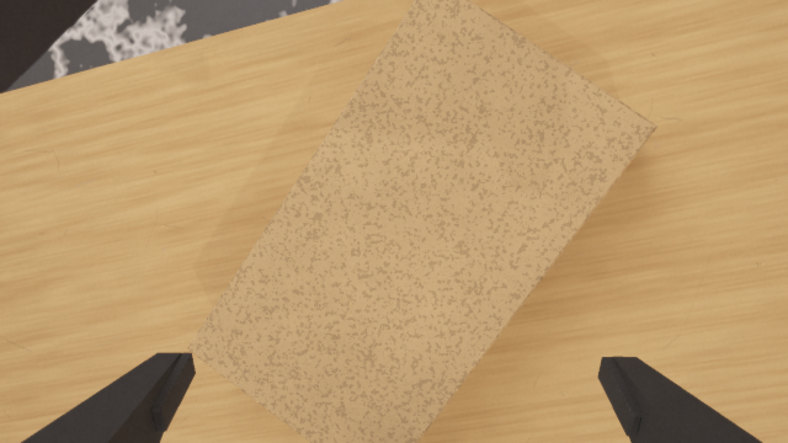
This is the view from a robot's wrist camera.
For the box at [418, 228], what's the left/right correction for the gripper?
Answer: right by 0.3 in
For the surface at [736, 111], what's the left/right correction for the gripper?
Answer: right by 4.6 in
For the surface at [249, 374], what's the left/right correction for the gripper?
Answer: left by 2.0 in
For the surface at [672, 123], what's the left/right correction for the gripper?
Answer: right by 3.8 in
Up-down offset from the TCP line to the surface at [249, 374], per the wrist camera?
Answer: down by 1.8 in
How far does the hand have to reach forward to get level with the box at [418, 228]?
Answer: 2.3 in
